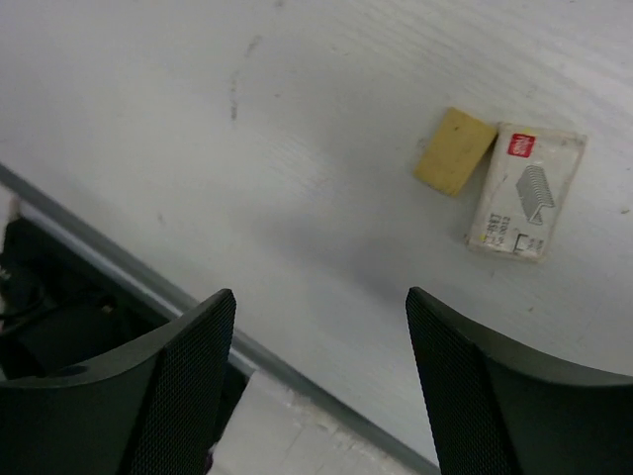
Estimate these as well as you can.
[INFO] the dark base plate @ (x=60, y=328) left or right of hand: Left.
[INFO] sideways offset of the white staple box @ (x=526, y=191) from fingertips: 3 in to the right.
[INFO] the tan block distance from lens: 6 in.
[INFO] TCP lateral offset to the tan block: 2 in to the right.
